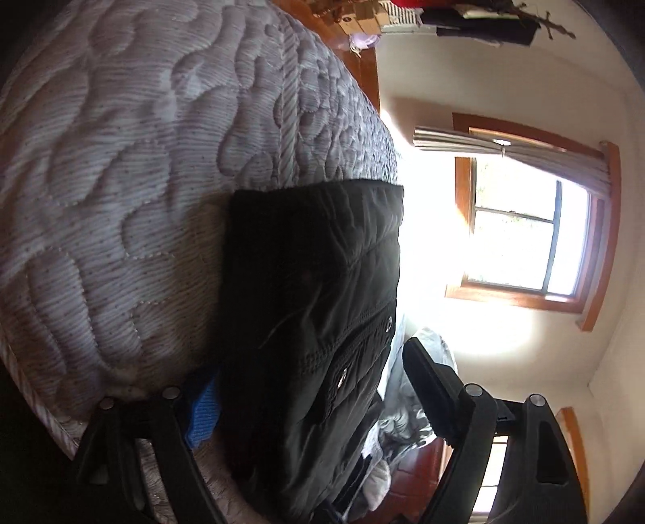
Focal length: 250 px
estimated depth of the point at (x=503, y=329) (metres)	1.959
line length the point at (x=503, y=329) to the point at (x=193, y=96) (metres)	2.740
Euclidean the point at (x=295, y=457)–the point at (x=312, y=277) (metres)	0.116
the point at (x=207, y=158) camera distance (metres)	0.092
